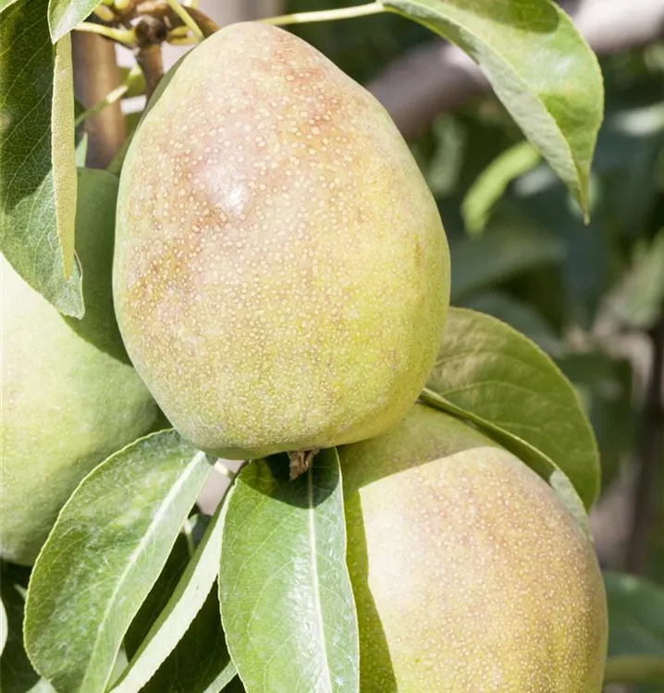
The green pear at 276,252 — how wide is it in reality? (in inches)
Around 2.5 in

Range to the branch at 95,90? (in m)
Around 0.399 m

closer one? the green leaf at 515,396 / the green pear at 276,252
The green pear

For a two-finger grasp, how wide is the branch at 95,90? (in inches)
Around 0.4 in

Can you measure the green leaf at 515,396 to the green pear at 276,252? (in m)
Around 0.101 m

